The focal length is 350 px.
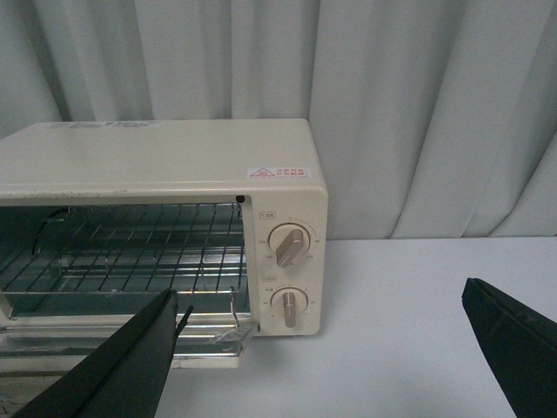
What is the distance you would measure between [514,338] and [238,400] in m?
0.32

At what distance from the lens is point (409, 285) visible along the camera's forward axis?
1.566 ft

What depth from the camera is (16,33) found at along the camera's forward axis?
1.299 feet

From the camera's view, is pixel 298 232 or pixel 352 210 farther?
pixel 352 210

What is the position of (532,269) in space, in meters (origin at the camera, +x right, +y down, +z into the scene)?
(0.370, 0.083, 0.502)

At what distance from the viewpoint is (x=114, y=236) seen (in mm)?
479

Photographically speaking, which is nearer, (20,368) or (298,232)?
(20,368)

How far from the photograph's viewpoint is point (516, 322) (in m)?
0.08

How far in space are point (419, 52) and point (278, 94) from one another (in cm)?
17.2

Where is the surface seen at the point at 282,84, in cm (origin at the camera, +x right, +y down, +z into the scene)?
(0.4, -15.9, 42.7)

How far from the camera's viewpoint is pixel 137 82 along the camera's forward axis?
438mm

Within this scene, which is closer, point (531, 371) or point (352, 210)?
point (531, 371)

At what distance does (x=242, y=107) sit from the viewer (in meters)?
0.44

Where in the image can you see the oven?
(175, 166)

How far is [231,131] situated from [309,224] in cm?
17.0

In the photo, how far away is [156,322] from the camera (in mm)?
84

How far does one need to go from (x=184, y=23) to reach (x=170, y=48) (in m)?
0.03

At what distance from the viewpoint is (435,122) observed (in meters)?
0.43
